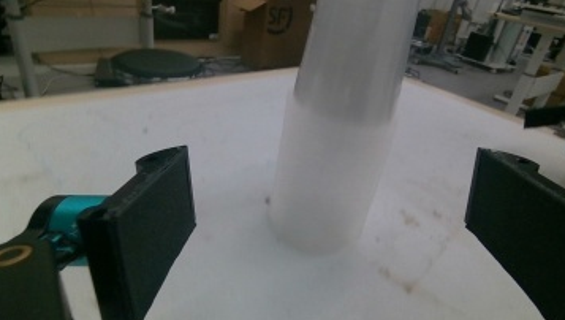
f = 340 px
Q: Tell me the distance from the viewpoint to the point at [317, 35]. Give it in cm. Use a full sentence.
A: The point at [317, 35] appears at a camera distance of 18.0 cm.
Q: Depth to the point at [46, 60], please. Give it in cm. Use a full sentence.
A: Relative to the camera, the point at [46, 60] sits at a depth of 175.9 cm.
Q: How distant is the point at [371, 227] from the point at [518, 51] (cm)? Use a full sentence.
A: The distance of the point at [518, 51] from the point at [371, 227] is about 533.5 cm.
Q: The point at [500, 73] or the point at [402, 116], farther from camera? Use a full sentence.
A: Of the two, the point at [500, 73] and the point at [402, 116], the farther is the point at [500, 73].
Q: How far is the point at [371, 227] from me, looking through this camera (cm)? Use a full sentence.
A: Seen from the camera, the point at [371, 227] lies at a depth of 26.1 cm.
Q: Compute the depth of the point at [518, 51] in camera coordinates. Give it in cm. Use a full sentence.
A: The camera is separated from the point at [518, 51] by 437.2 cm.
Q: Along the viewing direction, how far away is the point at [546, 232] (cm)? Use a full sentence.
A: Seen from the camera, the point at [546, 232] lies at a depth of 7.2 cm.
